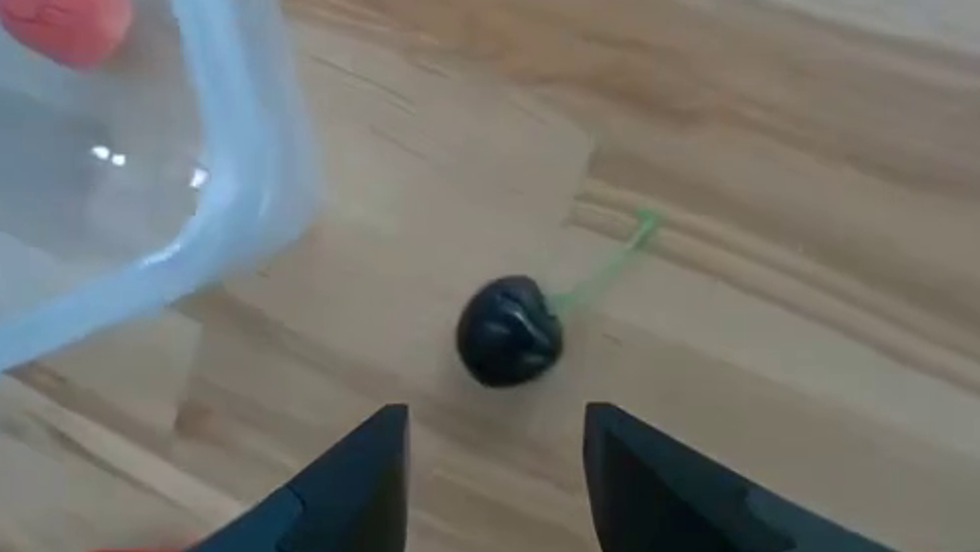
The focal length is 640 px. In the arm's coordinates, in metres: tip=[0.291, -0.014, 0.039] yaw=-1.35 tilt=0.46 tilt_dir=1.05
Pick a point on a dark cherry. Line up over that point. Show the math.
Dark cherry: at (510, 333)
Going straight down, the gripper lands at: (553, 387)
Gap right in the image: about -0.007 m
Gap up in the image: about 0.013 m
Image right, in the arm's axes = (cos(yaw), sin(yaw)) = (cos(-1.35), sin(-1.35)) = (0.219, -0.976)
Image up, in the arm's axes = (-sin(yaw), cos(yaw)) = (0.976, 0.219)
Move = gap right * image right + gap up * image up = -0.007 * (0.219, -0.976) + 0.013 * (0.976, 0.219) = (0.011, 0.010) m
New position = tip + move = (0.291, -0.014) + (0.011, 0.010) = (0.302, -0.004) m
Length of the move = sqrt(0.011^2 + 0.010^2) = 0.015 m
Lined up to begin with (within 0.02 m)? 0.015 < 0.02, so yes
